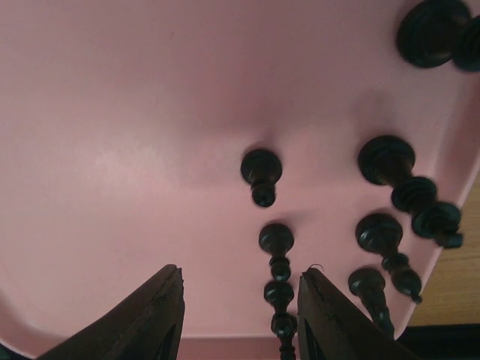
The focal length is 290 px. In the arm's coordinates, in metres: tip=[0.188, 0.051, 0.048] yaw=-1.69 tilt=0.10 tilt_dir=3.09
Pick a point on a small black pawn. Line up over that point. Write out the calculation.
Small black pawn: pixel (260, 169)
Spot straight below the gripper: (243, 213)
Offset right in the picture ≈ 0.006 m
Offset up in the picture ≈ 0.027 m
Picture right, in the arm's axes = (cos(yaw), sin(yaw)) = (cos(-1.69), sin(-1.69)) = (-0.119, -0.993)
Picture up, in the arm's axes = (-sin(yaw), cos(yaw)) = (0.993, -0.119)
Move = offset right × picture right + offset up × picture up = 0.006 × (-0.119, -0.993) + 0.027 × (0.993, -0.119) = (0.026, -0.009) m
Target = tip + move = (0.188, 0.051) + (0.026, -0.009) = (0.214, 0.042) m
Length of the move = √(0.026² + (-0.009)²) = 0.028 m
Lined up before the move (within 0.02 m)? 0.028 ≥ 0.02, so no
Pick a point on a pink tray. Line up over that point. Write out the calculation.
Pink tray: pixel (137, 103)
Spot straight below the gripper: (243, 213)
Offset right in the picture ≈ -0.037 m
Offset up in the picture ≈ 0.048 m
Picture right, in the arm's axes = (cos(yaw), sin(yaw)) = (cos(-1.69), sin(-1.69)) = (-0.119, -0.993)
Picture up, in the arm's axes = (-sin(yaw), cos(yaw)) = (0.993, -0.119)
Move = offset right × picture right + offset up × picture up = -0.037 × (-0.119, -0.993) + 0.048 × (0.993, -0.119) = (0.052, 0.031) m
Target = tip + move = (0.188, 0.051) + (0.052, 0.031) = (0.240, 0.082) m
Length of the move = √(0.052² + 0.031²) = 0.061 m
Lined up before the move (within 0.02 m)? 0.061 ≥ 0.02, so no
